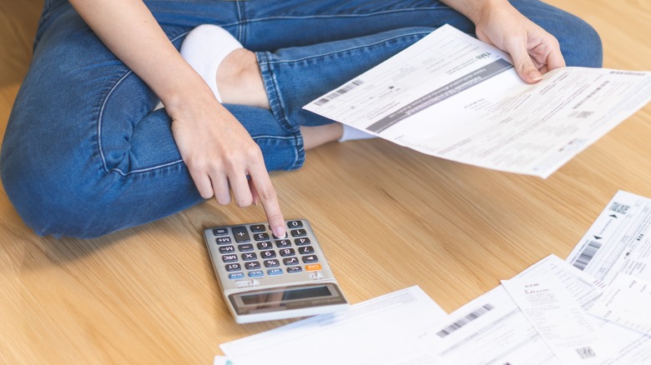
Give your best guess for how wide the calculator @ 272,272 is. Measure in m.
approx. 0.111 m

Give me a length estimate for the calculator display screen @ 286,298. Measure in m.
approx. 0.109 m

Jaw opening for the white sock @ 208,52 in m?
approx. 0.087 m

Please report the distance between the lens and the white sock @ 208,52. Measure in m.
approx. 1.279 m

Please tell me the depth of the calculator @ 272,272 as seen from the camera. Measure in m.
approx. 1.128 m

